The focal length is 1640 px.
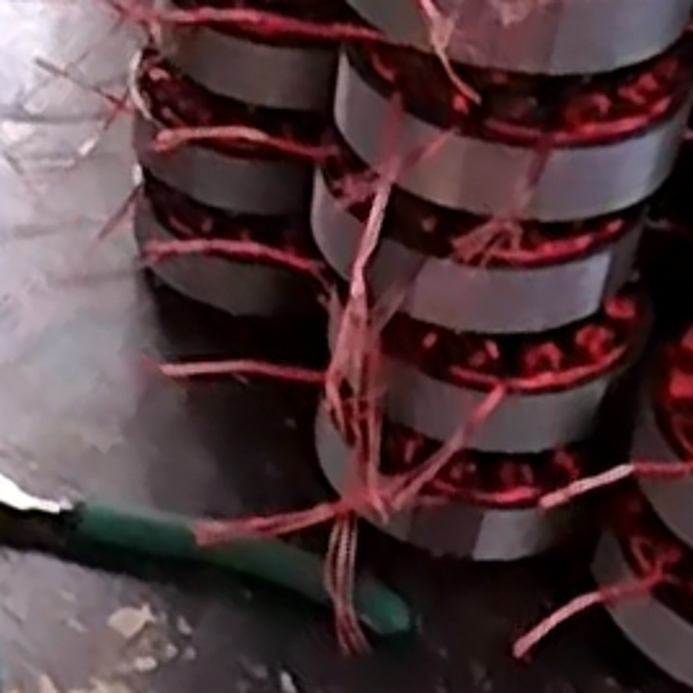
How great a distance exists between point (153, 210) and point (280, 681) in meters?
0.17

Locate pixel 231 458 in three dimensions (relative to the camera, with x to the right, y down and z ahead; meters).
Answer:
(-0.036, 0.035, 0.504)

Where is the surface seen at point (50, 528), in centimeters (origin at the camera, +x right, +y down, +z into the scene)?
(-8.5, 5.2, 46.5)

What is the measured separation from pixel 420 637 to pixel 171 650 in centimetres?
6.8

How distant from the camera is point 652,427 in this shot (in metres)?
0.44

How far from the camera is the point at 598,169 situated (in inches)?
15.93

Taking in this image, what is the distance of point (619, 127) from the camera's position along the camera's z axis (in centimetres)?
39.6

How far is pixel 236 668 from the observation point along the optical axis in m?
0.44

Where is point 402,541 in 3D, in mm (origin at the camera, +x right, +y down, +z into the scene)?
(15, 55, 469)

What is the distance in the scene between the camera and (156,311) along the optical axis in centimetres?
54.2

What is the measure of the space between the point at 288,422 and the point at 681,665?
5.46 inches

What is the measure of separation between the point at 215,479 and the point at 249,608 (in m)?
0.06

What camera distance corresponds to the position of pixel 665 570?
1.443 ft

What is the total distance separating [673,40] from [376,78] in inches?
2.77

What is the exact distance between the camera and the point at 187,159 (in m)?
0.50

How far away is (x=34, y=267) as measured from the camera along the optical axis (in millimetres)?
535

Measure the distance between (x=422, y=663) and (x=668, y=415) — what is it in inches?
3.69

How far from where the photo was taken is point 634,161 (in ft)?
1.33
